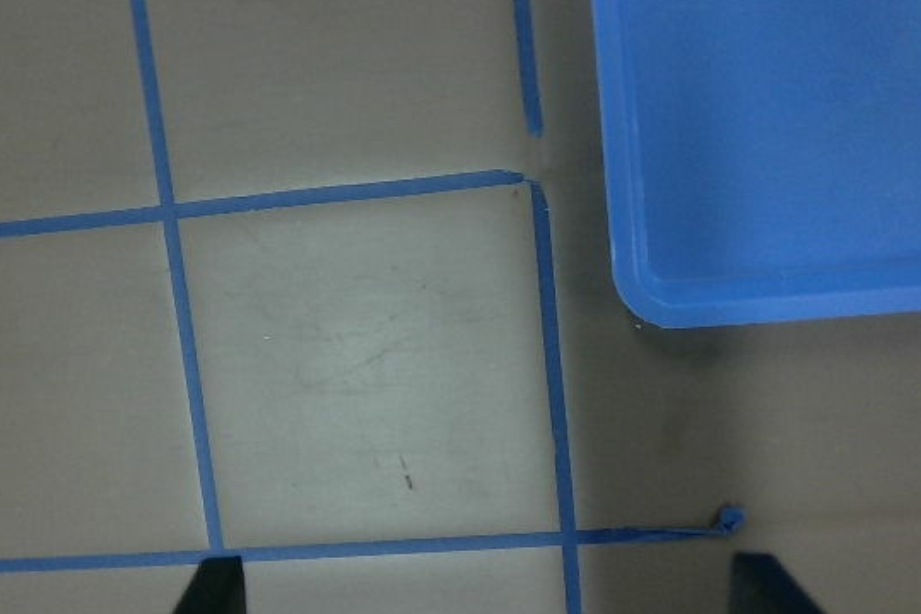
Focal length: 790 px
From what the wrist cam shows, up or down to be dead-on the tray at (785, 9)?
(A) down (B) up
B
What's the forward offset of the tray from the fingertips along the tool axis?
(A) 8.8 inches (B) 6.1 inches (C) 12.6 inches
C
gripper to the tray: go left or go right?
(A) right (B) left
A
